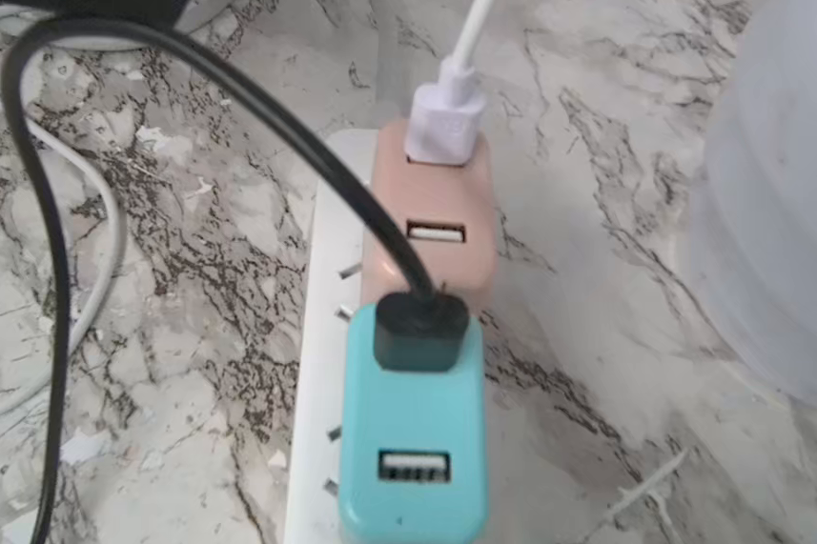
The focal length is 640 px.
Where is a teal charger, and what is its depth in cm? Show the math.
Pixel: (412, 441)
Opposite edges: (341, 435), (484, 435)
Apparent span = 484 - 341 = 143 px
Real span: about 2.4 cm
Depth = focal length * real span / apparent span = 640 * 2.4 / 143 = 10.7 cm
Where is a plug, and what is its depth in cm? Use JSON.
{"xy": [438, 199], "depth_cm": 13.2}
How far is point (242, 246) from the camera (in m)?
0.209
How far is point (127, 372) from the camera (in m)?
0.188
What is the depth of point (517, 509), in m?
0.173
